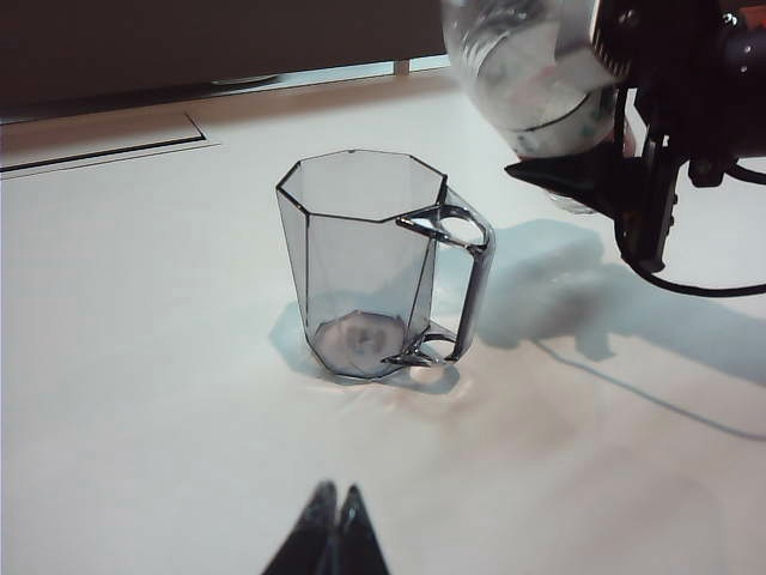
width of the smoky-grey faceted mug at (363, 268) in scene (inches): 4
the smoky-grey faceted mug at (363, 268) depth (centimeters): 25
